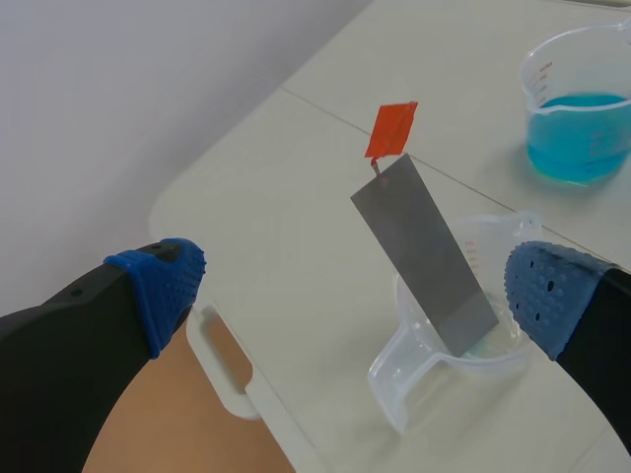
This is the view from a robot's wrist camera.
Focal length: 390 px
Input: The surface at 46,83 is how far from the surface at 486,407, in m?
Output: 0.627 m
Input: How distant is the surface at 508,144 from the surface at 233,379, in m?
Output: 0.339 m
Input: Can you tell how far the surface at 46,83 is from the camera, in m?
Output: 0.510 m
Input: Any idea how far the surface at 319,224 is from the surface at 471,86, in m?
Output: 0.224 m
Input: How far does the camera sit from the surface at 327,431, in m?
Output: 0.291 m
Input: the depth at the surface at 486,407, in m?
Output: 0.261 m
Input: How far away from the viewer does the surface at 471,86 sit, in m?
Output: 0.418 m
